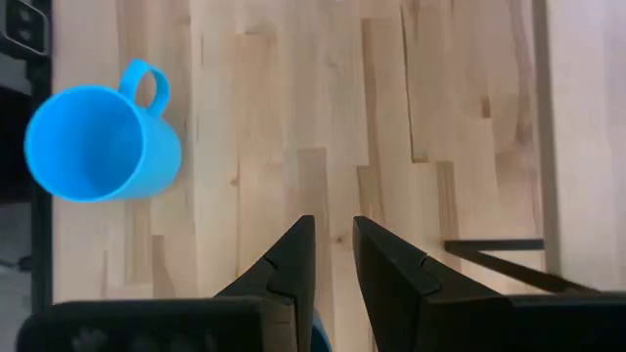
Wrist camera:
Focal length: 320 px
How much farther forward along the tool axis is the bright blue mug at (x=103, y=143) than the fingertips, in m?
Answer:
0.191 meters
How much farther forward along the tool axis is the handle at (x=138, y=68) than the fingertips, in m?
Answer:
0.165 meters
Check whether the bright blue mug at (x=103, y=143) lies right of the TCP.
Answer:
no
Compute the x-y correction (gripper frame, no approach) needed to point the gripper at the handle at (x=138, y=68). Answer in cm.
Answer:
14.7 centimeters to the left, 4.7 centimeters up
